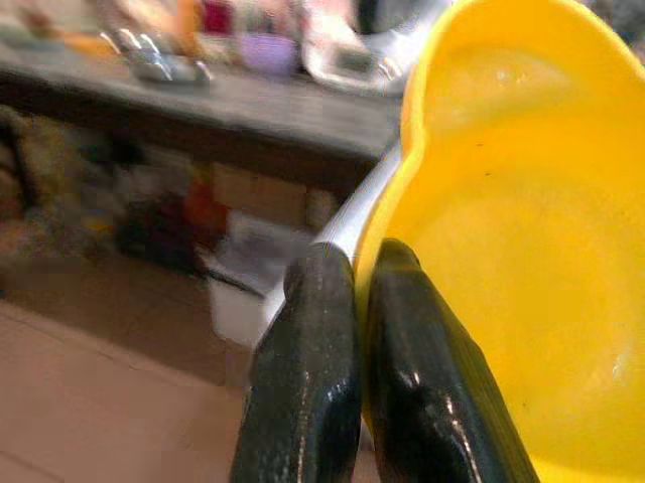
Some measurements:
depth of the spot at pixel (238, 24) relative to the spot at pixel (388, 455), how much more 45.5 in
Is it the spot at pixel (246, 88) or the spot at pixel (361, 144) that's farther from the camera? the spot at pixel (246, 88)
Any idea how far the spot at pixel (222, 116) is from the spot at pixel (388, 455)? 24.4 in
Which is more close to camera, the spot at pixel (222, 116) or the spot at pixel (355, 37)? the spot at pixel (222, 116)
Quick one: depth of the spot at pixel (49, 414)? 36.0 in
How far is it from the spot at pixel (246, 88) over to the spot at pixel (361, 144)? 14.0 in
